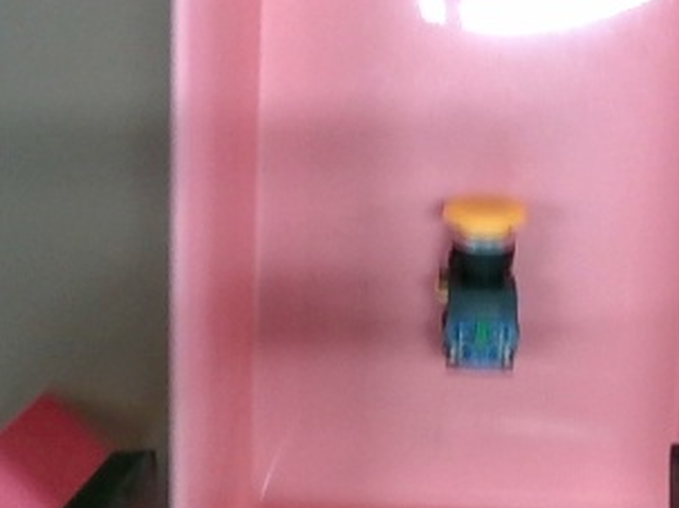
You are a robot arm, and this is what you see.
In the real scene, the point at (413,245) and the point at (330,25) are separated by 11 cm, point to point.
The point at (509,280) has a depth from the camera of 41 cm.
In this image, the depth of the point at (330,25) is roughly 41 cm.
